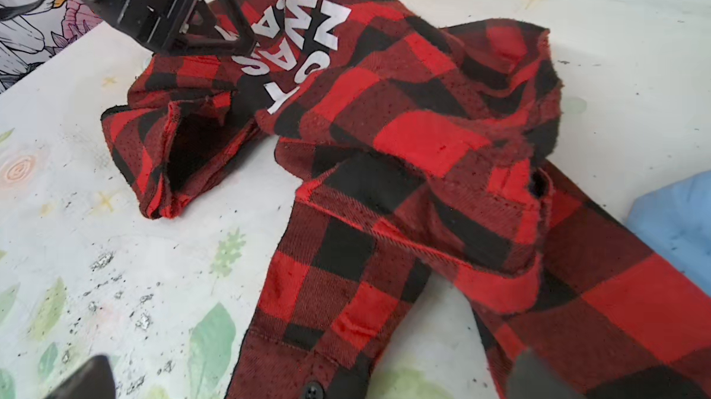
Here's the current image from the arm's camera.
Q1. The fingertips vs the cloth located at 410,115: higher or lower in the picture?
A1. lower

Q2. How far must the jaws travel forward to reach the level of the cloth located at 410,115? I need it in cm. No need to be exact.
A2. about 12 cm

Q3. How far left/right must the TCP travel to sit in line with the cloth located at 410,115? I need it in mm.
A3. right by 52 mm

